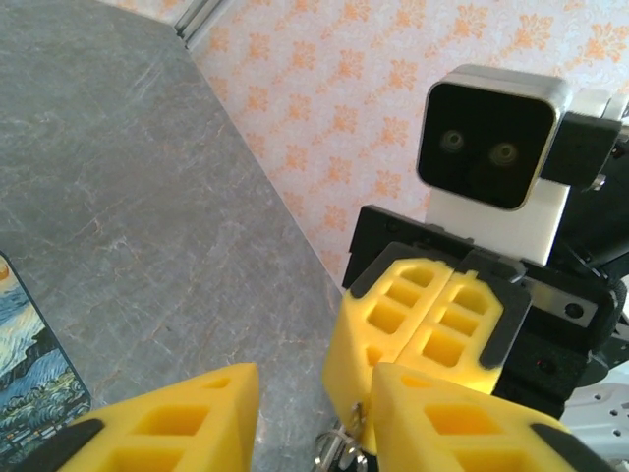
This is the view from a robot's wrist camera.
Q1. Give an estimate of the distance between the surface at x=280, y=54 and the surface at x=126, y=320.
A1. Roughly 57.2 cm in a straight line.

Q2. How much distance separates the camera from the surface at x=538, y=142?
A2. Around 12.0 cm.

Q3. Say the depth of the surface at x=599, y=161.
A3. The depth is 12.2 cm.

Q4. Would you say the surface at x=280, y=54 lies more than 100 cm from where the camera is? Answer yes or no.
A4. No

